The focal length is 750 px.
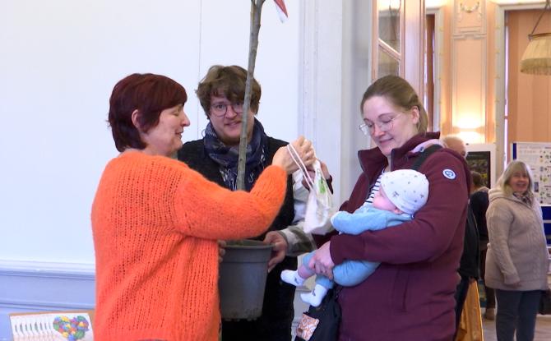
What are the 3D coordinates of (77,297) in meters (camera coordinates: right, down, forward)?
(-1.00, 0.65, 3.82)

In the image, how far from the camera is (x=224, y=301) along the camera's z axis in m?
2.00

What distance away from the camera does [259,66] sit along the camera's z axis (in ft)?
11.7

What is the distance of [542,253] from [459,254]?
12.2 feet

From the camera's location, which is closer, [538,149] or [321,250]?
[321,250]

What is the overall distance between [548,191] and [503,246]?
5778mm

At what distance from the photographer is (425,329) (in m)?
1.96

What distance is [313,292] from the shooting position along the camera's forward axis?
2.19 meters

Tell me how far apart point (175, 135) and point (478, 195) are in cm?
523

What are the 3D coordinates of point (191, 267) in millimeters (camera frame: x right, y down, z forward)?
(-205, 236, 1833)

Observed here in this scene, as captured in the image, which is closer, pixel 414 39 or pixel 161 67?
pixel 161 67

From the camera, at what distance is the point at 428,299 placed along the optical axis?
1.97 metres

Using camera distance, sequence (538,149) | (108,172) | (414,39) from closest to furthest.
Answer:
1. (108,172)
2. (414,39)
3. (538,149)

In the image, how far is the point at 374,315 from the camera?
6.56ft

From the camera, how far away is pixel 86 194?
384 centimetres

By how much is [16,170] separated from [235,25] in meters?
1.38

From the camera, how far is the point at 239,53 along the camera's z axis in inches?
143

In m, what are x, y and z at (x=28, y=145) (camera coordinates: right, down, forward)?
(-1.29, -0.13, 3.92)

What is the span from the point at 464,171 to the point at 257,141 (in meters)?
0.68

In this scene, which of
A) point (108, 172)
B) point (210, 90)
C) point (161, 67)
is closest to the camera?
point (108, 172)

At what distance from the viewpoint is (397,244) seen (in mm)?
1881

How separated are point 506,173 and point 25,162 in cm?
349

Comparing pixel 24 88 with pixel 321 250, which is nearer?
pixel 321 250
